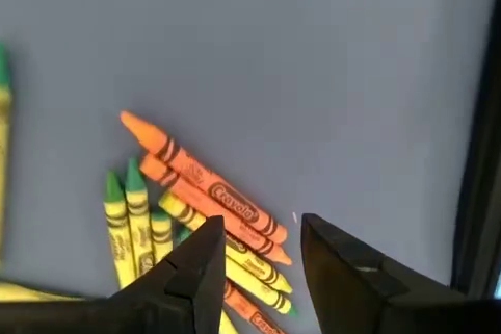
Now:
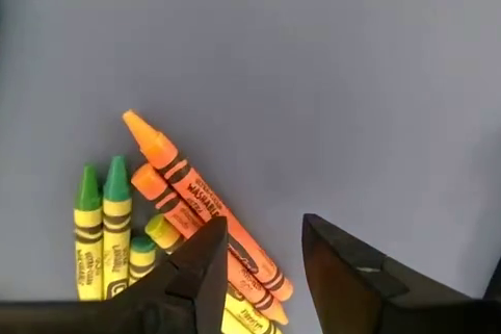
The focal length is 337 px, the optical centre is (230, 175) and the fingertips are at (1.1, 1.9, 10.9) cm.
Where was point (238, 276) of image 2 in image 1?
[239, 231]
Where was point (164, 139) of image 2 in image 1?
[155, 129]
